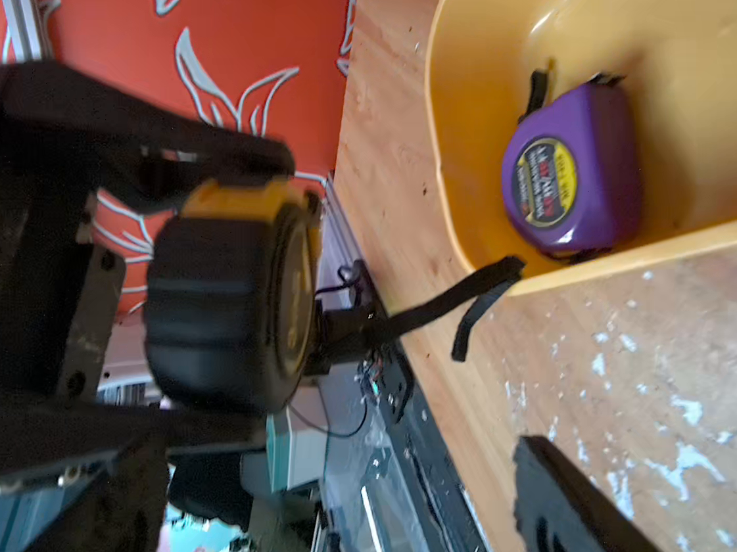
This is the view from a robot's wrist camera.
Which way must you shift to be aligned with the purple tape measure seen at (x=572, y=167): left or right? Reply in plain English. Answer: In this image, the purple tape measure seen at (x=572, y=167) sits on the gripper's right.
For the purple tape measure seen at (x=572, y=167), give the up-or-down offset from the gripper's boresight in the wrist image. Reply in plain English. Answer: To line the gripper up with the purple tape measure seen at (x=572, y=167) in its own frame, it must move 1.4 centimeters up.
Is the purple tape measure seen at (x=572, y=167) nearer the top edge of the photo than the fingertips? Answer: Yes.
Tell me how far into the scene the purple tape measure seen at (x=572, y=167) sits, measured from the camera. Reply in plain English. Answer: The purple tape measure seen at (x=572, y=167) is at a depth of 20.3 centimeters.
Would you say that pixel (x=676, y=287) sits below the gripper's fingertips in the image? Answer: No.
